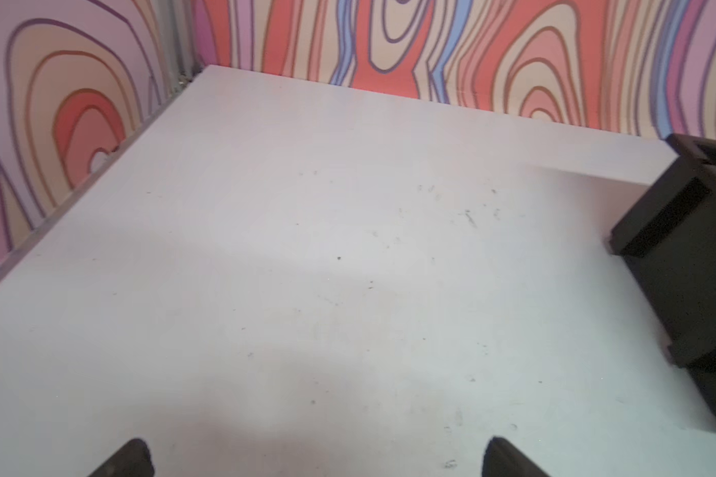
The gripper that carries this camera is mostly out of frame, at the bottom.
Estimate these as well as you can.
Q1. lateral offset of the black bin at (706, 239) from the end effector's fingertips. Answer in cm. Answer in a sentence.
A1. Taken left-right from the claw, the black bin at (706, 239) is located 24.2 centimetres to the right.

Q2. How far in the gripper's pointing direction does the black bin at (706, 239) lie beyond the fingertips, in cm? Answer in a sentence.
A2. The black bin at (706, 239) lies ahead of the gripper tips, along the gripper axis, by 12.9 centimetres.

